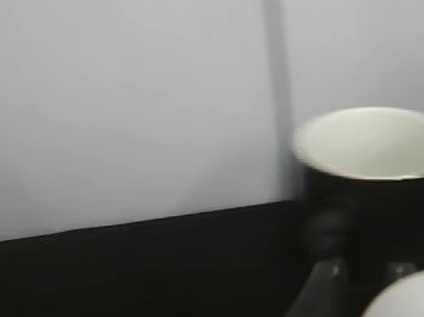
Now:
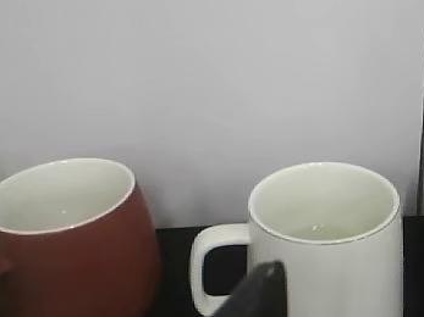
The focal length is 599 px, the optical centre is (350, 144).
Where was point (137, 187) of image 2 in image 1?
out of view
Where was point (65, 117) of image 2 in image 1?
out of view
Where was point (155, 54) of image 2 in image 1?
out of view
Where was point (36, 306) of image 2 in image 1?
out of view
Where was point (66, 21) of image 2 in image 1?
out of view
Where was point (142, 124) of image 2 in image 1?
out of view
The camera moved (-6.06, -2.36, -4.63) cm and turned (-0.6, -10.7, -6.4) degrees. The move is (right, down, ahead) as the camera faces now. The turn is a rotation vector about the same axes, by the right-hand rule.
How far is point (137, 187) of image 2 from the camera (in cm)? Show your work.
Same point in image 1: out of view, so can't triangulate
Estimated depth: about 35.3 cm
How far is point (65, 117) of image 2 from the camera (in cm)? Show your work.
Same point in image 1: out of view, so can't triangulate
Estimated depth: about 41.0 cm
